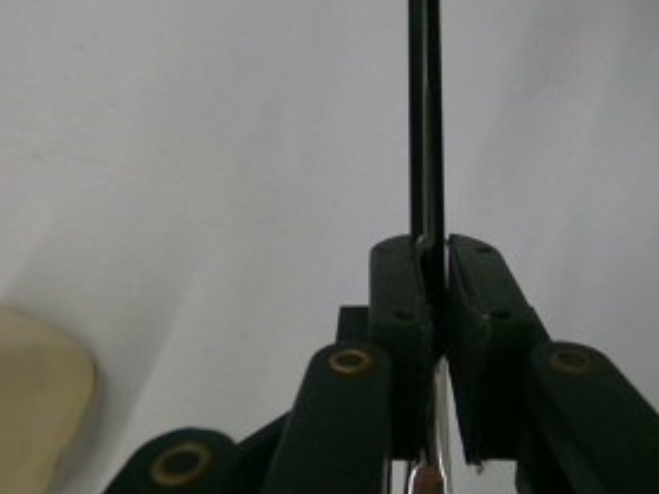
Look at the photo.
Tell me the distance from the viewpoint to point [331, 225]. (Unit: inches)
9.3 in
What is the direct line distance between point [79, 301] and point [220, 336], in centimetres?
7.9 cm
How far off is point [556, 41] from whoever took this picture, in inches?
8.6 in
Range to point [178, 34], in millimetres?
276 mm
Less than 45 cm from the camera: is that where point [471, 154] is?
yep
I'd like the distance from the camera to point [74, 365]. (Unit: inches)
9.5 in
